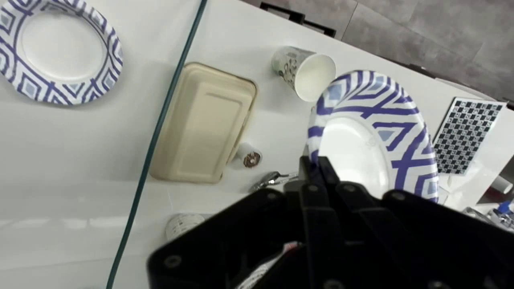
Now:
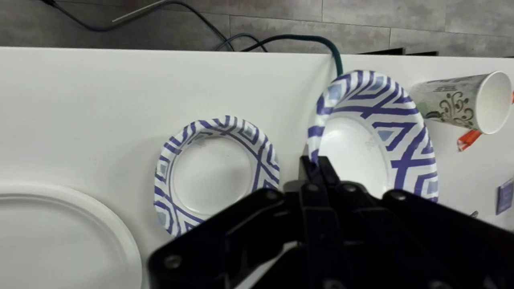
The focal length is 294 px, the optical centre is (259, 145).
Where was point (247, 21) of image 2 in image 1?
out of view
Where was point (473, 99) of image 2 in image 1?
[297, 68]
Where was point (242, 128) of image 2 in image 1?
[90, 14]
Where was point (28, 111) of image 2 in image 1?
out of view
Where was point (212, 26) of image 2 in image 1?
out of view
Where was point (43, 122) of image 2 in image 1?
out of view
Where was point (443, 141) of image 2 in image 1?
[298, 102]
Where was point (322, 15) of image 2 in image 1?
out of view
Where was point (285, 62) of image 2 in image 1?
out of view
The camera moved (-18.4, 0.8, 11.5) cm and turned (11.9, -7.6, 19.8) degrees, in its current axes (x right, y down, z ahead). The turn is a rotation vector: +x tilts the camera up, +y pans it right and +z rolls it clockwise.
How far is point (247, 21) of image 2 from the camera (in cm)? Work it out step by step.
Match in image 1: out of view, so can't triangulate
Depth by eye ≈ 121.6 cm
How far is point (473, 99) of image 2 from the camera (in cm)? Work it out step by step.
Match in image 1: (297, 68)
Lens distortion: small
Without the rotation = (297, 68) rotated by (-11.9, 7.6, -19.8) degrees = (317, 114)
Disparity in x = 317 - 473 = -156 px
Pixels from centre = 317 - 259 = 58 px
Depth = (focal length × move right - pixels from centre × move ahead) / disparity = (294 × (-18.4) - 58 × 11.5) / (-156) = (-5409.6 - 667) / (-156) = -6076.6 / (-156) = 39.0 cm
